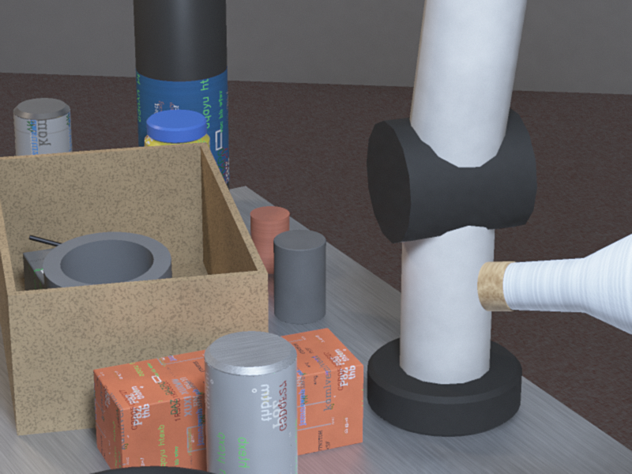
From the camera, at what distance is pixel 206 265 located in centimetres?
179.5

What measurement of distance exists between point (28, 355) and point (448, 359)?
0.33 metres

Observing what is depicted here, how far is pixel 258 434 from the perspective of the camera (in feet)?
4.50

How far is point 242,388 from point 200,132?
18.83 inches

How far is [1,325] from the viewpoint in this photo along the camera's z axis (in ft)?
5.53

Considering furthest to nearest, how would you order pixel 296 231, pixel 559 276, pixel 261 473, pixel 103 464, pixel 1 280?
pixel 296 231, pixel 1 280, pixel 103 464, pixel 261 473, pixel 559 276

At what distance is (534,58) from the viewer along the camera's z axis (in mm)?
4590

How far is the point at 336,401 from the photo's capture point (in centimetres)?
148.2

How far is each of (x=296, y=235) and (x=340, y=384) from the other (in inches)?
10.04

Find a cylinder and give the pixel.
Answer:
(299, 276)

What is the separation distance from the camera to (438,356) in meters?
1.51

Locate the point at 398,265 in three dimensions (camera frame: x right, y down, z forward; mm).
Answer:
(156, 53, 3681)

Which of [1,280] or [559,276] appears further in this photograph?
[1,280]

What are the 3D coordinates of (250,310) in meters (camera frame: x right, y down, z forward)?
(-0.051, 0.058, 1.517)

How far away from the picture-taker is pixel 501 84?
141.2 cm

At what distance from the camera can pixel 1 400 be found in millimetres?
1569

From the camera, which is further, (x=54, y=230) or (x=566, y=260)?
(x=54, y=230)

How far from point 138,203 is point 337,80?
9.558ft
